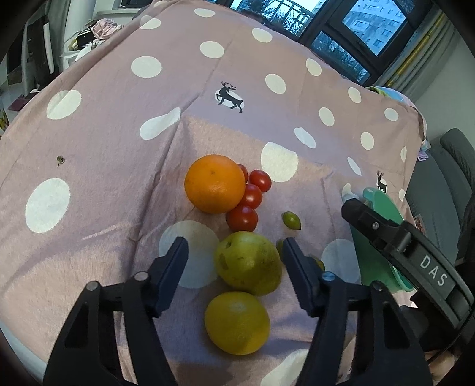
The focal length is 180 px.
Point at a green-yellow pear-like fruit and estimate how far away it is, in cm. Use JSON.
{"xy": [247, 263], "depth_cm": 13.9}
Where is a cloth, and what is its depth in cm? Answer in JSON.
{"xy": [119, 119], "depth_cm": 20.9}
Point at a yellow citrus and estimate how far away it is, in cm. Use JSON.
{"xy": [237, 322], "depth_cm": 10.3}
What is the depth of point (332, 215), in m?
0.250
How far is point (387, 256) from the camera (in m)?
0.139
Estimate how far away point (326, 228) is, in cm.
24.0
